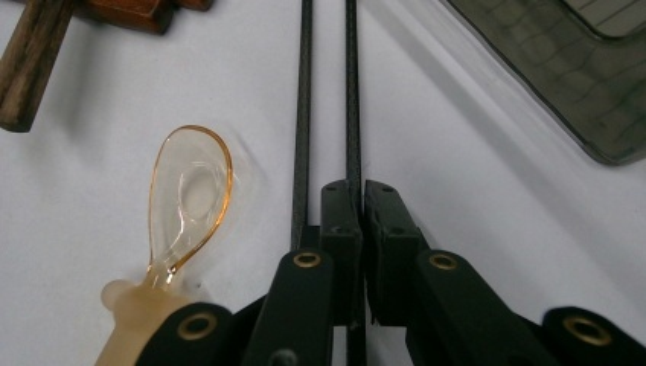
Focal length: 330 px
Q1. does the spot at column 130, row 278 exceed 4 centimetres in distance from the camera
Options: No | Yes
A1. Yes

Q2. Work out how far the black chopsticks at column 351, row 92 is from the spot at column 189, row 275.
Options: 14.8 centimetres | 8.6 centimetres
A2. 8.6 centimetres

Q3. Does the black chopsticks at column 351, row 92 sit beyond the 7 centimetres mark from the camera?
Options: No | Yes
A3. Yes

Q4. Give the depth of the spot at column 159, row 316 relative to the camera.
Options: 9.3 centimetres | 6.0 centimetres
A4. 9.3 centimetres

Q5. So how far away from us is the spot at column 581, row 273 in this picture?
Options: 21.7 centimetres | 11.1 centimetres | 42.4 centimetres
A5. 11.1 centimetres

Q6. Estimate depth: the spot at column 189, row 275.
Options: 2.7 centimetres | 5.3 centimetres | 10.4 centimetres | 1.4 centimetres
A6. 10.4 centimetres

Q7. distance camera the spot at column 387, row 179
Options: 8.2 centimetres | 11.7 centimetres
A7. 11.7 centimetres

